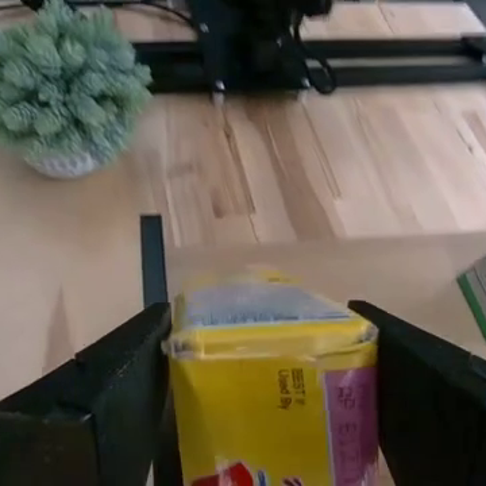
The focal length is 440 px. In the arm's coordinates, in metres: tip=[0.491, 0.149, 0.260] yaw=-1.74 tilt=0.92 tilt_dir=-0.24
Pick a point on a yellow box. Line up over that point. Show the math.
Yellow box: at (273, 348)
Where the gripper would land: (204, 450)
Error right in the image: about -0.004 m
Error up in the image: about -0.017 m (as if seen from straight overhead; perspective puts the point's pixel above the landing spot)
Image right, in the arm's axes = (cos(yaw), sin(yaw)) = (cos(-1.74), sin(-1.74)) = (-0.168, -0.986)
Image up, in the arm's axes = (-sin(yaw), cos(yaw)) = (0.986, -0.168)
Move = error right * image right + error up * image up = -0.004 * (-0.168, -0.986) + (-0.017) * (0.986, -0.168) = (-0.016, 0.007) m
New position = tip + move = (0.491, 0.149) + (-0.016, 0.007) = (0.475, 0.156) m
Distance to move = sqrt((-0.016)^2 + 0.007^2) = 0.017 m
Already lined up (within 0.02 m)? 0.017 < 0.02, so yes
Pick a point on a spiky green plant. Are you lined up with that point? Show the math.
Spiky green plant: at (57, 96)
Where the gripper would land: (204, 450)
Error right in the image: about -0.130 m
Error up in the image: about 0.243 m
Image right, in the arm's axes = (cos(yaw), sin(yaw)) = (cos(-1.74), sin(-1.74)) = (-0.168, -0.986)
Image up, in the arm's axes = (-sin(yaw), cos(yaw)) = (0.986, -0.168)
Move = error right * image right + error up * image up = -0.130 * (-0.168, -0.986) + 0.243 * (0.986, -0.168) = (0.261, 0.087) m
New position = tip + move = (0.491, 0.149) + (0.261, 0.087) = (0.752, 0.236) m
Distance to move = sqrt(0.261^2 + 0.087^2) = 0.275 m
Lined up (within 0.02 m)? 0.275 >= 0.02, so no
